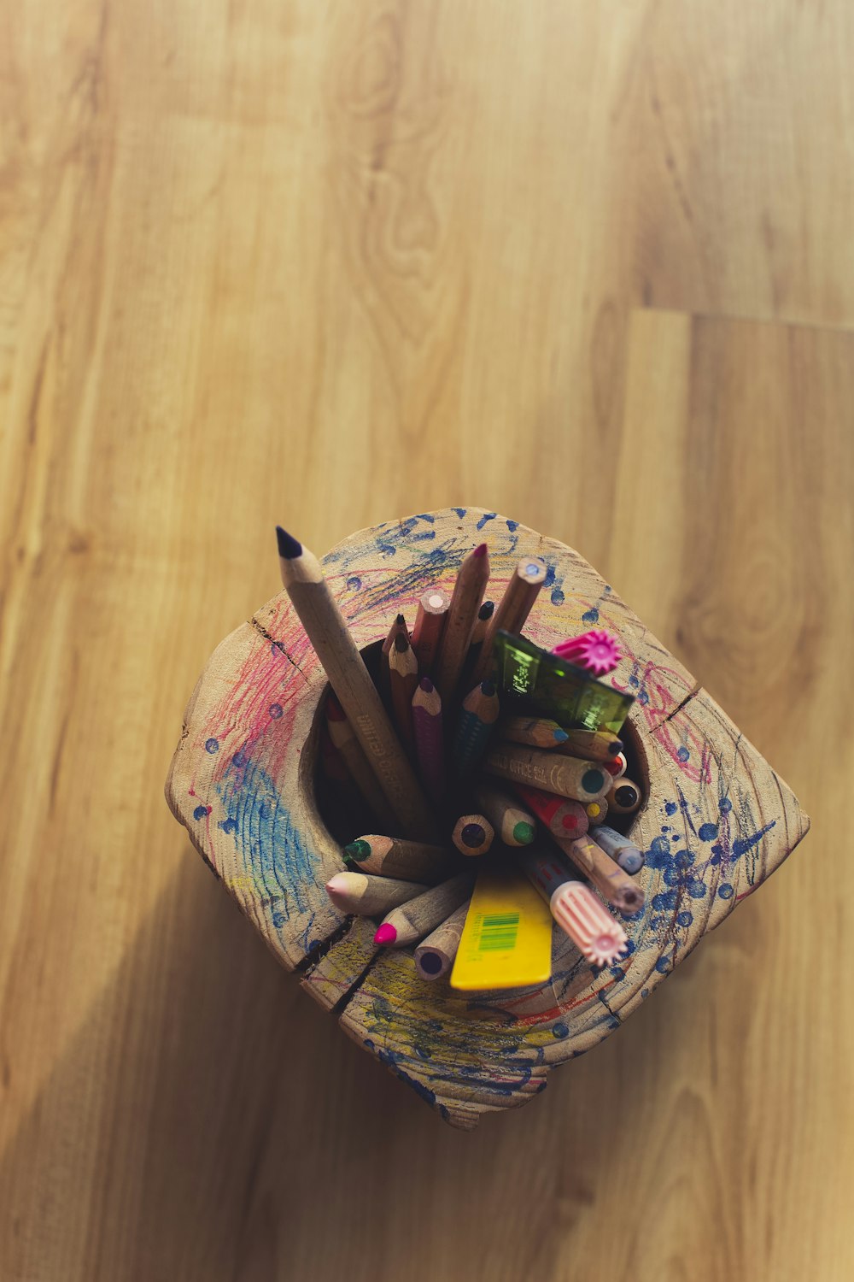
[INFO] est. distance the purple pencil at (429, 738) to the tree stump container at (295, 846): 2 in
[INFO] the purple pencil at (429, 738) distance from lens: 15 in
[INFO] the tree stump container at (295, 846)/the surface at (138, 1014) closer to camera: the tree stump container at (295, 846)
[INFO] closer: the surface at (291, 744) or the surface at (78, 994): the surface at (291, 744)
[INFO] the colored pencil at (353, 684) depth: 15 in
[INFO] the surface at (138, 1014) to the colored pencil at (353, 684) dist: 8 in
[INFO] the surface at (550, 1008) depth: 15 in
